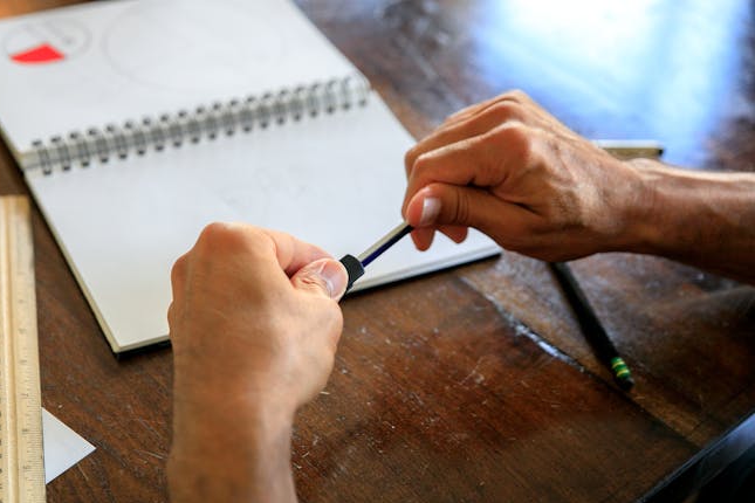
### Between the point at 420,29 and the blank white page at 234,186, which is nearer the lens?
the blank white page at 234,186

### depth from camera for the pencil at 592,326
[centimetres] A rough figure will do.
67 cm

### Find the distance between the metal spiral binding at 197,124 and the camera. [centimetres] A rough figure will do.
75 cm

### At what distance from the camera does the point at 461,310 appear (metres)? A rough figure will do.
0.68 m

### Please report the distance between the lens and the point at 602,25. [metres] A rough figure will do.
0.90 m

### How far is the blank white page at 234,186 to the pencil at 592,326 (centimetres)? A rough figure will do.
21 cm

